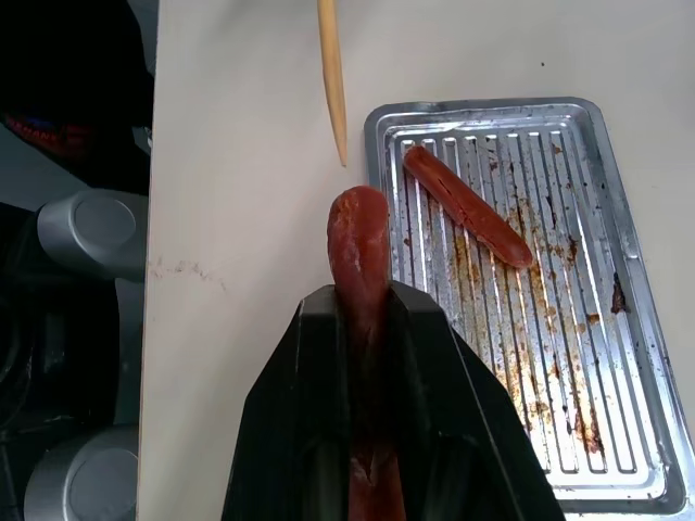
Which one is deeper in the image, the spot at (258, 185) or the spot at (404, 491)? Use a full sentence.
Of the spot at (404, 491) and the spot at (258, 185), the more distant from the viewpoint is the spot at (258, 185).
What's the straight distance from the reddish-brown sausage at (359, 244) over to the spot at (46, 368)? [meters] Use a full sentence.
The Euclidean distance from the reddish-brown sausage at (359, 244) to the spot at (46, 368) measures 0.345 m.
